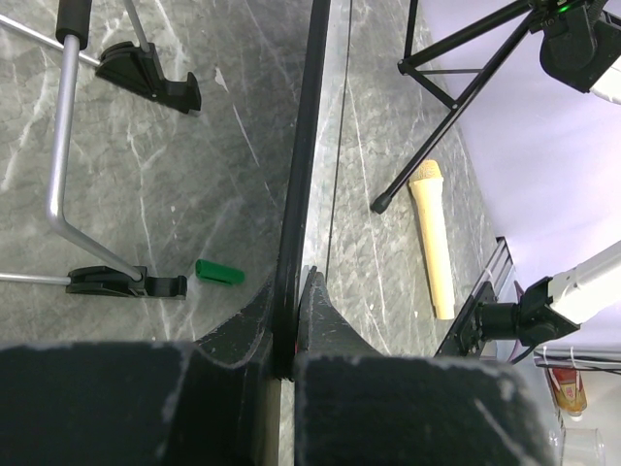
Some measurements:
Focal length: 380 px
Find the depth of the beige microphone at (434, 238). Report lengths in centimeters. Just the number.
55.4
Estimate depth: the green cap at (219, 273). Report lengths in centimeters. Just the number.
30.2
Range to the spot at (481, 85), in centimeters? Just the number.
46.1
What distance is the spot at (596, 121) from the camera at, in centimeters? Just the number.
70.4
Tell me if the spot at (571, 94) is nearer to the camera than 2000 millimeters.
yes
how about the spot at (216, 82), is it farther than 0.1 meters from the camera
yes
